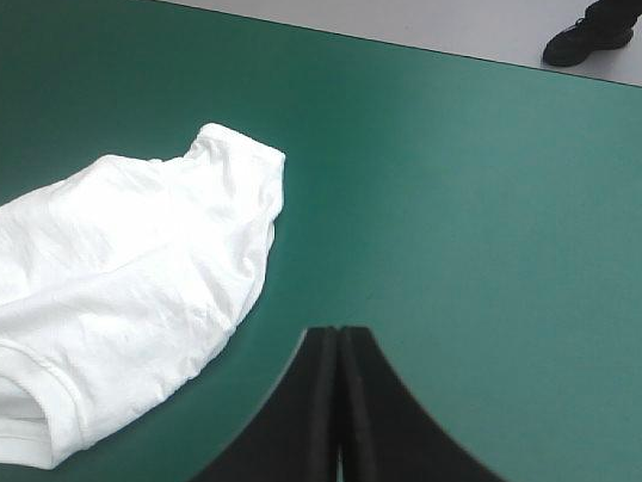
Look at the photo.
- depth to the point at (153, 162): 49 centimetres.
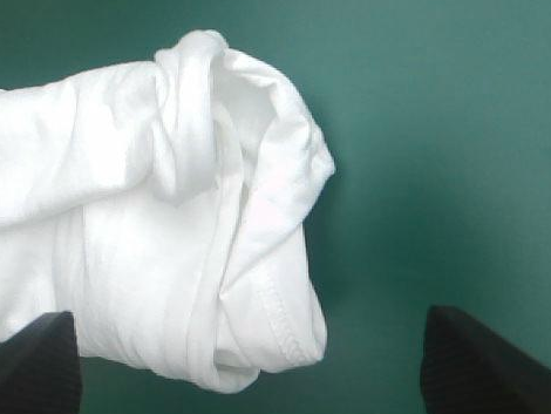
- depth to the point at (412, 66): 23 centimetres.
